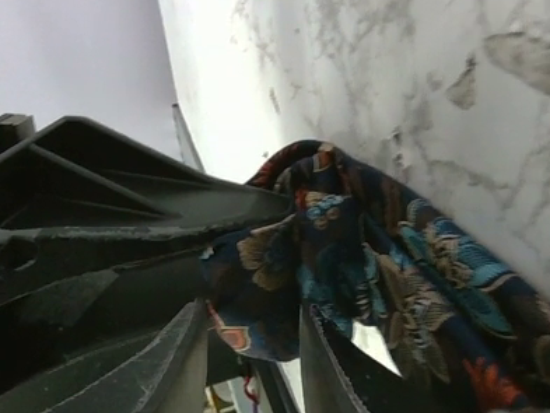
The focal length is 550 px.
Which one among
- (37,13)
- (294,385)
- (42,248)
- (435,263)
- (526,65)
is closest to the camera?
(526,65)

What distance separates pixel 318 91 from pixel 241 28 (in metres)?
0.088

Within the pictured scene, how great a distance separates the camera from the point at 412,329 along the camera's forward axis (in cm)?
11.4

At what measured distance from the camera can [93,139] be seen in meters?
0.177

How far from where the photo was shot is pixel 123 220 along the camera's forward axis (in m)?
0.155

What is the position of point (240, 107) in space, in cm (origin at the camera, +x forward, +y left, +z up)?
(28.6, 1.8, 5.1)

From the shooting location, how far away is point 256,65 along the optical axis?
23.2 centimetres

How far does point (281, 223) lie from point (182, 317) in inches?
1.49

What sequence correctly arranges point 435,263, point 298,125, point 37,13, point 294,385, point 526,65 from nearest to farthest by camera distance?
1. point 526,65
2. point 435,263
3. point 298,125
4. point 294,385
5. point 37,13

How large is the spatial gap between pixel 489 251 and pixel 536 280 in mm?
12

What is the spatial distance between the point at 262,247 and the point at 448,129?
0.199ft

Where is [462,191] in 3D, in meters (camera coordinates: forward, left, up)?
(0.105, -0.036, 0.003)

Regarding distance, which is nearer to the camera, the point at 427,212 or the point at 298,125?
the point at 427,212

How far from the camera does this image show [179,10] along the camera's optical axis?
1.328 ft

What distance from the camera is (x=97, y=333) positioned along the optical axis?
0.155 m

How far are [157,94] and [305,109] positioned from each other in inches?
19.69

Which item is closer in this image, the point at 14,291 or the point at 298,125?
the point at 14,291

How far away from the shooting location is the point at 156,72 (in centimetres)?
63.2

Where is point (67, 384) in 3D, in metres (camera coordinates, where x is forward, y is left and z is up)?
(0.149, 0.058, -0.050)

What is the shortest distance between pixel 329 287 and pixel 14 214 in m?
0.092

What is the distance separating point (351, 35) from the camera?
13.5 centimetres

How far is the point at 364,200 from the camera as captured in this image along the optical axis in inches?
5.53

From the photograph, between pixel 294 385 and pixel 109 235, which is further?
pixel 294 385
